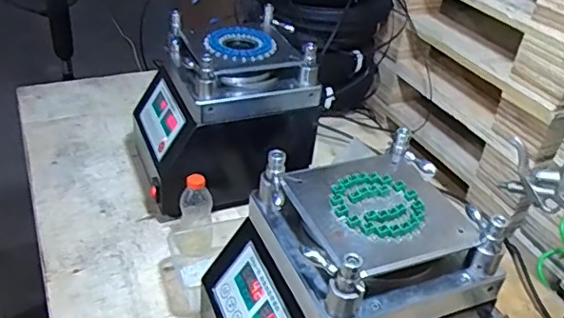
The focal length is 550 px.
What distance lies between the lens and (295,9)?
115.8 centimetres

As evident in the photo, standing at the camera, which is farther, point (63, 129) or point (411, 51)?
point (411, 51)

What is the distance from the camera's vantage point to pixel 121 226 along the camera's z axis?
0.947 metres

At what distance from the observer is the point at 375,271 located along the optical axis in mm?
535

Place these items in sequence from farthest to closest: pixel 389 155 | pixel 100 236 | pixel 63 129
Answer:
pixel 63 129, pixel 100 236, pixel 389 155

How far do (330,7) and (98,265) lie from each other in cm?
68.6

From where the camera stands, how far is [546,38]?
99.2 cm

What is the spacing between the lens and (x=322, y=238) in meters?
0.574

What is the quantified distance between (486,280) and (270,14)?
63.8 centimetres

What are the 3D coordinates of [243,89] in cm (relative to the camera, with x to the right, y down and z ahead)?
(-6.2, -11.3, 89.6)

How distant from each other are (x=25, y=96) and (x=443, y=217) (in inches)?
40.21

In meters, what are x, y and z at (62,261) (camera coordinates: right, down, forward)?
(-0.347, 0.162, 0.865)

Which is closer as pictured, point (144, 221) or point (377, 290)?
point (377, 290)

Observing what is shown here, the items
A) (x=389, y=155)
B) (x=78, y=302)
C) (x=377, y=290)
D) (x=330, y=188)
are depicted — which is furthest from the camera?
(x=78, y=302)

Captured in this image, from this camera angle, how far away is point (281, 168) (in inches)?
25.04

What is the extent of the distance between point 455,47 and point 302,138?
1.404 feet

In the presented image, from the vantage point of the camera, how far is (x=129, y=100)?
127.1cm

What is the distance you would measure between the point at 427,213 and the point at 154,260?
472 millimetres

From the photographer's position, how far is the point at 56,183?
1026mm

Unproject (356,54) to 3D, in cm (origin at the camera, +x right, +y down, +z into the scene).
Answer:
(16.7, -23.4, 124.7)

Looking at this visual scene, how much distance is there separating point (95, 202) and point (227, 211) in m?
0.239

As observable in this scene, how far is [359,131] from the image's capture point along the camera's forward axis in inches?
49.19

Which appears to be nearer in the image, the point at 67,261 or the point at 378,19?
the point at 67,261
